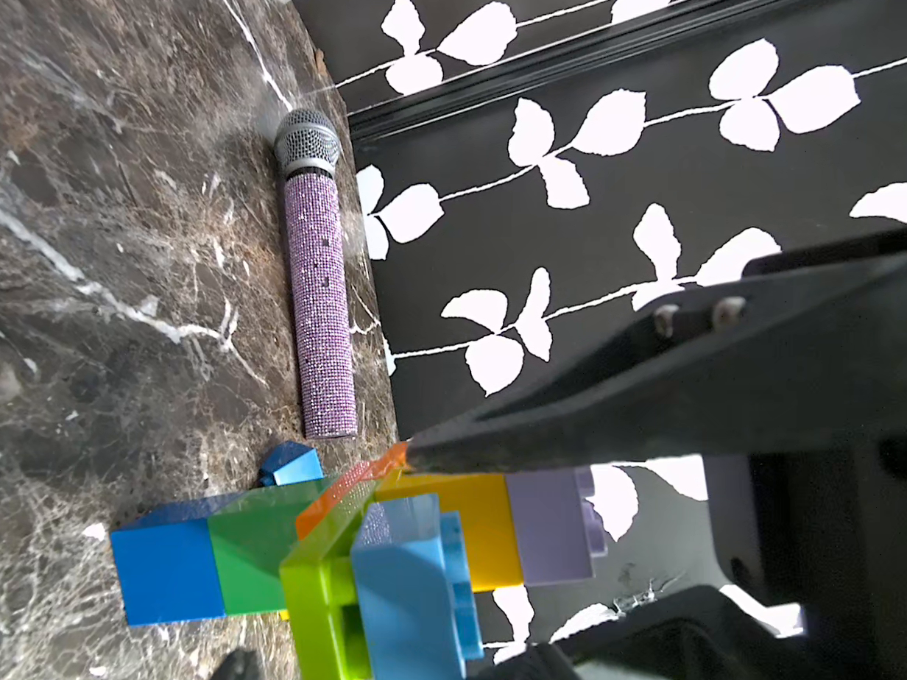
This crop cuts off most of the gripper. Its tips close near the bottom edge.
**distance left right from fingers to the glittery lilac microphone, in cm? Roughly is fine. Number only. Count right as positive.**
-4

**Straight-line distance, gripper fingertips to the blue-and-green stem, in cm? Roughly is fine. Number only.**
10

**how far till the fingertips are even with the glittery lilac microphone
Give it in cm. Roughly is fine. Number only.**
28

